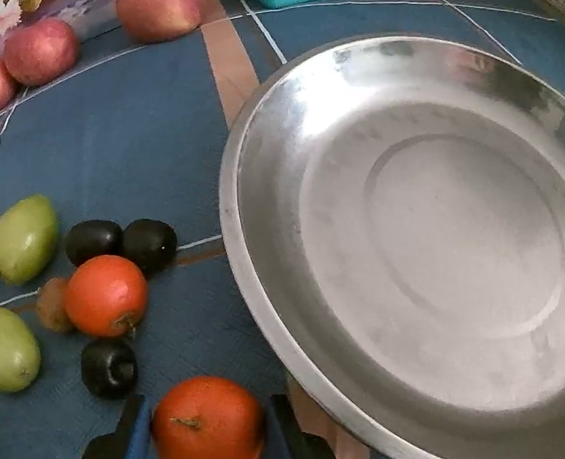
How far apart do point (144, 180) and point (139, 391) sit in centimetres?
11.5

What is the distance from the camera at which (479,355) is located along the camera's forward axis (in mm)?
132

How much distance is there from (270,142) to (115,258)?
0.290 feet

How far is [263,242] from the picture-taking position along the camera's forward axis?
14.4 cm

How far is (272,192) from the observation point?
164 millimetres

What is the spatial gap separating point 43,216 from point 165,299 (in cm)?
8.5

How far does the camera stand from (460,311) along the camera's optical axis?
0.143 m

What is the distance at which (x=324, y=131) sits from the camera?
19.4cm

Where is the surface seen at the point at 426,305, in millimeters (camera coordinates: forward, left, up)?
(146, -62, -29)

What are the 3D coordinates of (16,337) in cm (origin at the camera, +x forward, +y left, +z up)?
(12.8, 11.8, -4.4)

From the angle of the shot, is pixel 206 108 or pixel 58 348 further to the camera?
pixel 206 108

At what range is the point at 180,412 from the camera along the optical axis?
97mm

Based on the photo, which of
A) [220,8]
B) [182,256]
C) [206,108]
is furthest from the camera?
[220,8]

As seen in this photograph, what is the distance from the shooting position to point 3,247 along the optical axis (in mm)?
149

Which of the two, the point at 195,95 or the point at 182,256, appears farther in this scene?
the point at 195,95

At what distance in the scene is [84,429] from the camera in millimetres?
125

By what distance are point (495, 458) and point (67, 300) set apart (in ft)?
0.575

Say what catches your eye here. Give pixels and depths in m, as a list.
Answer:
- orange (208, 430): 0.094 m
- blue tablecloth (99, 151): 0.213 m
